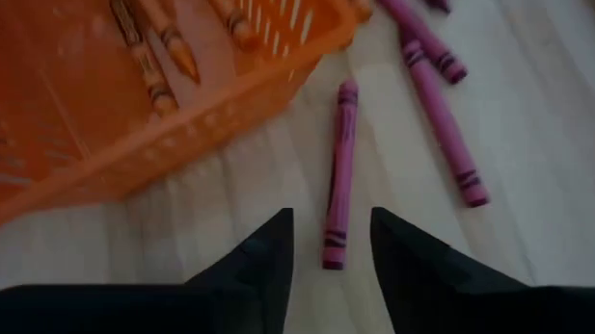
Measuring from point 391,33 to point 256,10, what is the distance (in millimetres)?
68

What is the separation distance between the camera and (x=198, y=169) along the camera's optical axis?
13.2 centimetres

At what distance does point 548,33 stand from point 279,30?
0.14 m

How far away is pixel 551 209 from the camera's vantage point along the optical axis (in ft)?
0.44

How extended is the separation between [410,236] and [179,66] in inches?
4.59

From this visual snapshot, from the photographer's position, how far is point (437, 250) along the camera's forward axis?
0.07 m

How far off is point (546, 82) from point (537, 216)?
68 mm

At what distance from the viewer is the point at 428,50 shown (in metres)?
0.14

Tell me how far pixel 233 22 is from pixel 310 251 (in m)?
0.10

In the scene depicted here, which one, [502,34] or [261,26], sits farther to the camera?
[502,34]

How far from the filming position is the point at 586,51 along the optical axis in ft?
0.51

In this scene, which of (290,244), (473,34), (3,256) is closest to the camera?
(290,244)

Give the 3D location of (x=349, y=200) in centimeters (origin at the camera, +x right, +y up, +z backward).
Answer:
(2.2, -1.4, -12.9)

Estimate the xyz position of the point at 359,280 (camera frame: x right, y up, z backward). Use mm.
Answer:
(25, -46, -124)

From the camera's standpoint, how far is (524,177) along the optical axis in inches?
5.42

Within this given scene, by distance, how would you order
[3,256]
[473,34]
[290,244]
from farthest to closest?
[473,34] > [3,256] > [290,244]

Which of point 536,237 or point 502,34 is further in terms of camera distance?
point 502,34

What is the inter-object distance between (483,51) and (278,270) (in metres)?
0.15

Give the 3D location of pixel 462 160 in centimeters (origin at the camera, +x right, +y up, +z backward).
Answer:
(7.1, 0.3, -13.1)

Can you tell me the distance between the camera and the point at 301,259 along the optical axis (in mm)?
125

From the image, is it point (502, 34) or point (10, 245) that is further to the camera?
point (502, 34)

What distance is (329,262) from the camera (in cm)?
12.3

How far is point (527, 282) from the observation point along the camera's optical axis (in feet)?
0.41
